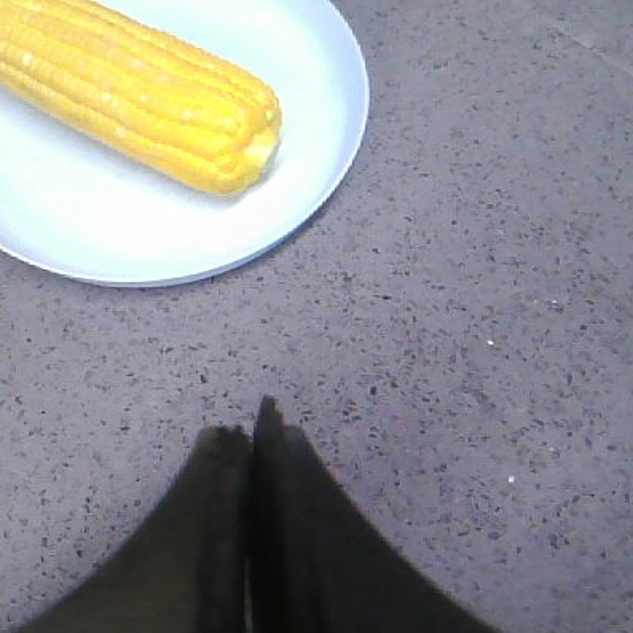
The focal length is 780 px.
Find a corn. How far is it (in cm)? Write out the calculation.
Pixel: (177, 109)
Edge pixels: (49, 113), (101, 5)
Size in pixels = sqrt((101 - 49)**2 + (113 - 5)**2) = 120 px
Actual size ~ 4.6 cm
Distance = focal length * actual size / size in pixels = 780 * 4.6 / 120 = 29.9 cm
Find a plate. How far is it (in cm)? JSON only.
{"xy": [47, 193], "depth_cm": 32.5}
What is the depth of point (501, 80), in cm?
35.0
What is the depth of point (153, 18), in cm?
37.3
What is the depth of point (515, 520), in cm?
25.9
